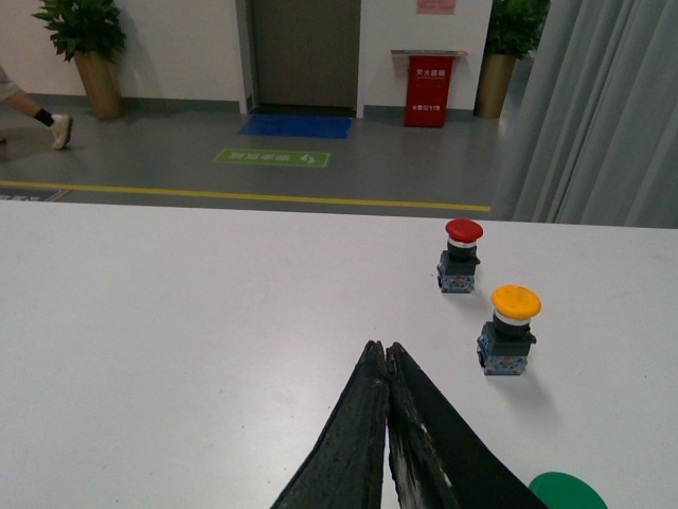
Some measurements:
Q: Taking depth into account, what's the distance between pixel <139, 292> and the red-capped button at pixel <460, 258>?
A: About 345 mm.
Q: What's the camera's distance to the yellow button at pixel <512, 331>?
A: About 333 mm.
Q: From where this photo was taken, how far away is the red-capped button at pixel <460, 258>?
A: About 437 mm.
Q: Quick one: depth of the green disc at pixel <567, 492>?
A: About 203 mm.
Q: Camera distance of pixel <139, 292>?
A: About 455 mm.
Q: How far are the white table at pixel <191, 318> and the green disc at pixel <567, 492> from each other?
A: About 342 mm.
